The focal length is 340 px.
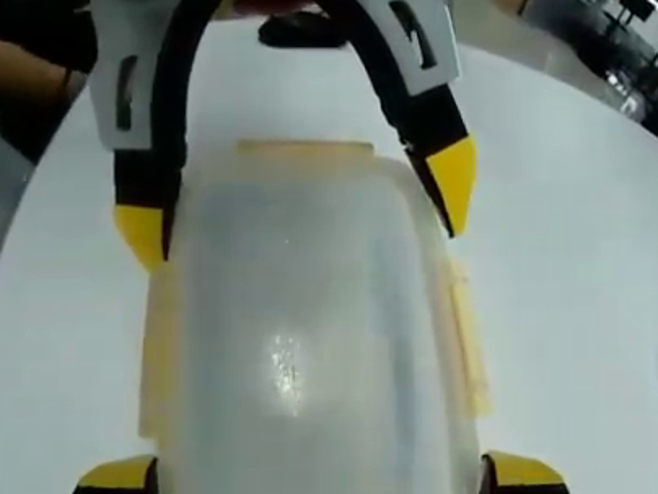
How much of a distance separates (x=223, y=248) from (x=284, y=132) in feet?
0.46

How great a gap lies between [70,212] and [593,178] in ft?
1.68

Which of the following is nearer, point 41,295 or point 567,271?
point 41,295

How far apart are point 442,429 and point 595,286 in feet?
0.72

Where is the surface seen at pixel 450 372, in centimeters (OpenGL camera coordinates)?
(5.2, -5.1, -13.2)

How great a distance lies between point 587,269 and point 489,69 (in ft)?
0.99

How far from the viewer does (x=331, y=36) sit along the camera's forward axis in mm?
338

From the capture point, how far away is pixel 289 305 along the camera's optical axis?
0.460 feet

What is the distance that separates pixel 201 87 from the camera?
28.4cm

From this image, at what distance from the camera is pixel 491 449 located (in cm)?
15.8

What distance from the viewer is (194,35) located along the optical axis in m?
0.10

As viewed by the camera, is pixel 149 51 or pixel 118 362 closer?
pixel 149 51

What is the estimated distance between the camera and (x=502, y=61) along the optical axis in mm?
422

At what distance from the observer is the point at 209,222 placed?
155mm

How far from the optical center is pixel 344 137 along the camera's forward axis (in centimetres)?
26.3

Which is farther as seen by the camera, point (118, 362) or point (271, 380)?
point (118, 362)

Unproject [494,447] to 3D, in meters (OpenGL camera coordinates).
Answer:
(0.098, -0.112, -0.159)

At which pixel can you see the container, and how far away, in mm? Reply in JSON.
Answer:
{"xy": [305, 367], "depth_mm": 128}
